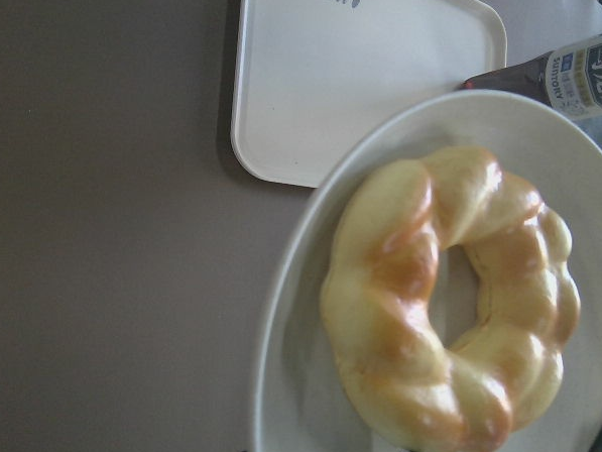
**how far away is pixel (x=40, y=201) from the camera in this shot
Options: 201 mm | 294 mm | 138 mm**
294 mm

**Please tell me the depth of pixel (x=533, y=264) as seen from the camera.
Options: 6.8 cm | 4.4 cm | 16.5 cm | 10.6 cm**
16.5 cm

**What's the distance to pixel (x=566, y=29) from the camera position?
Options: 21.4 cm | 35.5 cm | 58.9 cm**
58.9 cm

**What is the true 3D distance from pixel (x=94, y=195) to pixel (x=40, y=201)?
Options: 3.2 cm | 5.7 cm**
3.2 cm

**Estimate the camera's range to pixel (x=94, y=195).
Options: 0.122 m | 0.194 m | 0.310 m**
0.310 m

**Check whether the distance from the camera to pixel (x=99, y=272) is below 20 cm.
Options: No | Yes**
No

